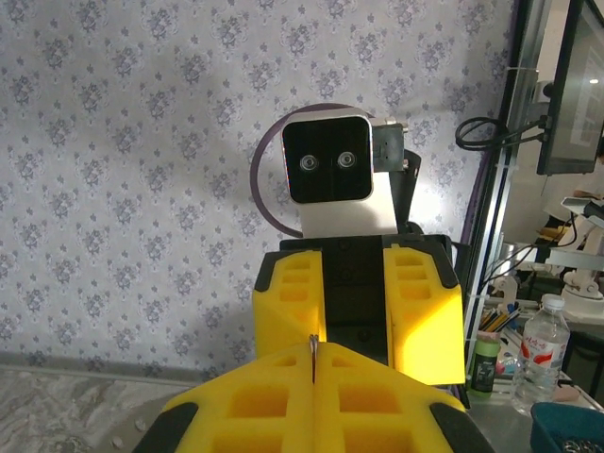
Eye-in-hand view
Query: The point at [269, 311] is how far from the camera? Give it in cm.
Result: approx. 12.4 cm
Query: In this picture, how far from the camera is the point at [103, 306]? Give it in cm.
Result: approx. 71.5 cm
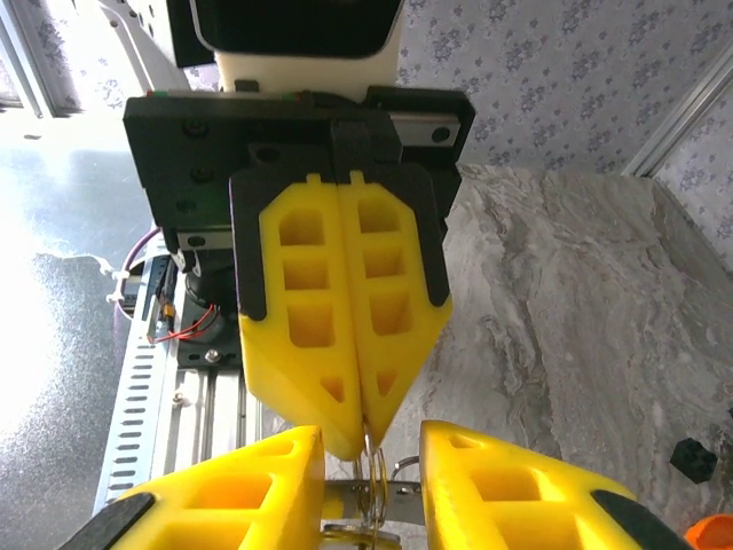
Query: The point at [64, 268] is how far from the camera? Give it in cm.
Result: approx. 48.2 cm
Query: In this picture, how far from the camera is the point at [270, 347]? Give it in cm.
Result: approx. 9.6 cm
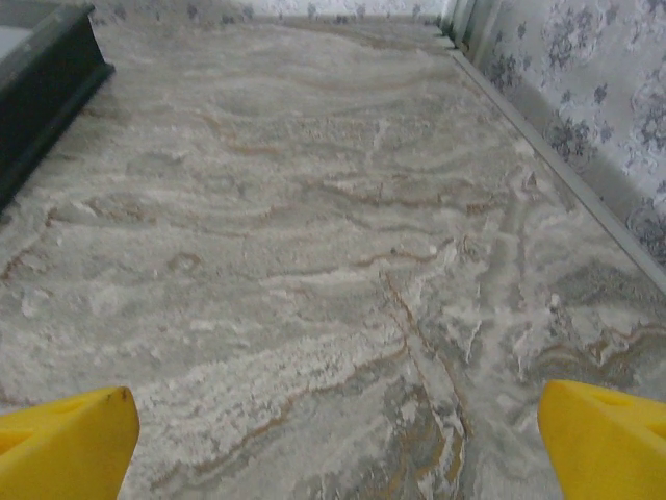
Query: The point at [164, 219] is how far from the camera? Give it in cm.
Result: approx. 20.8 cm
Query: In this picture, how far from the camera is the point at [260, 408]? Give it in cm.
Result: approx. 15.2 cm
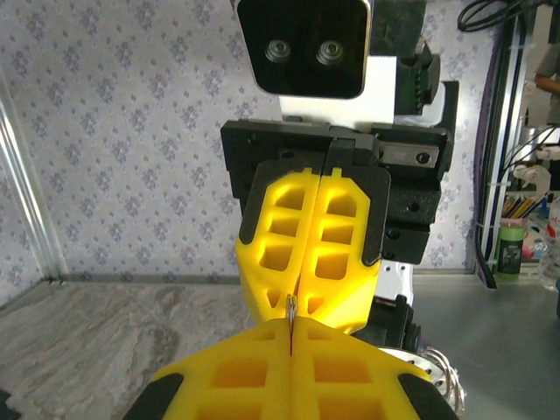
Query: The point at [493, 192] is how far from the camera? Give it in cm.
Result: approx. 65.5 cm
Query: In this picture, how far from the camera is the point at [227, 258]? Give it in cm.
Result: approx. 82.0 cm
